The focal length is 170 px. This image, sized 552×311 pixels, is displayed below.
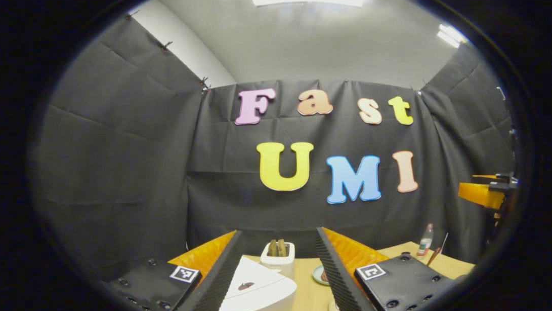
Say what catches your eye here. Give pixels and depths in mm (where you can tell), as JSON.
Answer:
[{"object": "light wooden tabletop", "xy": [309, 305]}, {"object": "white rice cooker", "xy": [258, 295]}, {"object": "small clear bottle", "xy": [425, 241]}, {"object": "white chopstick holder", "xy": [278, 259]}, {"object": "small green plate", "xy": [318, 273], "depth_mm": 395}]

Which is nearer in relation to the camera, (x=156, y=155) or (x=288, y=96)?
(x=156, y=155)

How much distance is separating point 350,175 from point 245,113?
59.8 cm

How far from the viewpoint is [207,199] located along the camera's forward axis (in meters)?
0.695

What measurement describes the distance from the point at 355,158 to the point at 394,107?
45.4cm

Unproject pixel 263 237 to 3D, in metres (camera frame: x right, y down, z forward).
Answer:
(-0.058, 0.418, 0.642)

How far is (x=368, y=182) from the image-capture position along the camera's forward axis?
2.082 feet

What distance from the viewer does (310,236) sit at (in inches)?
24.82

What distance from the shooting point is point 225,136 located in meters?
0.751

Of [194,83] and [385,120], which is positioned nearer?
[385,120]

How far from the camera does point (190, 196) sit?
2.296 ft

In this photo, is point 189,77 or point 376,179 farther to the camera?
point 189,77

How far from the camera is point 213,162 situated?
728 millimetres

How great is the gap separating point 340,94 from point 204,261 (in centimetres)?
90.2

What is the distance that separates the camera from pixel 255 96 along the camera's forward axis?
0.786 meters

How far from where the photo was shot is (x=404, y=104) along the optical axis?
0.694m

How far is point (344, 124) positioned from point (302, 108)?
0.731ft

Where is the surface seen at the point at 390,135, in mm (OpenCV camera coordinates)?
(584, -122, 669)
